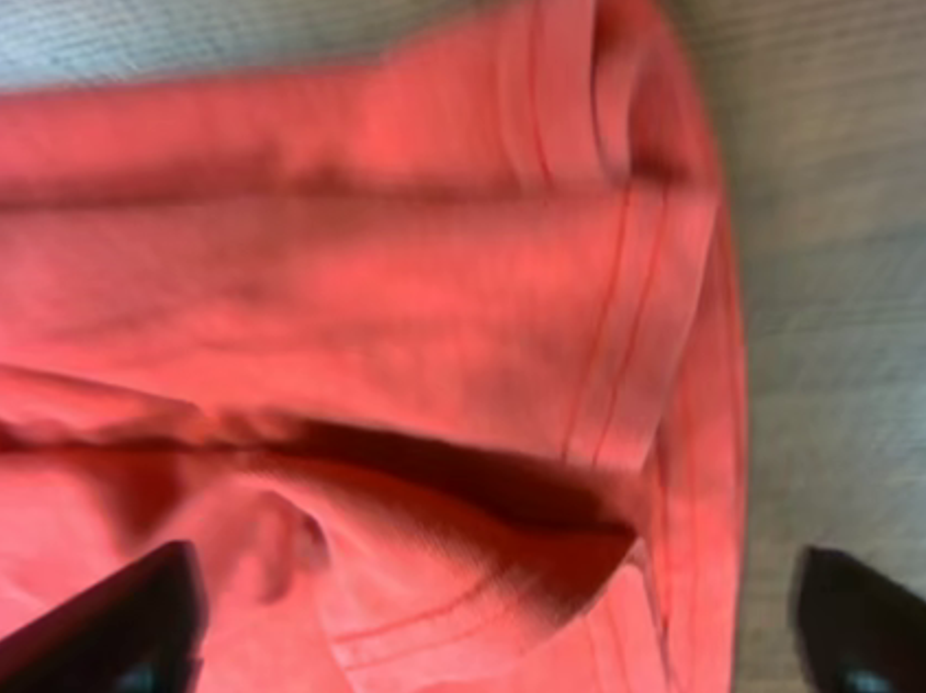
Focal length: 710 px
Is 3.7 centimetres more than the distance from the fingertips to the red cloth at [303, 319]? no
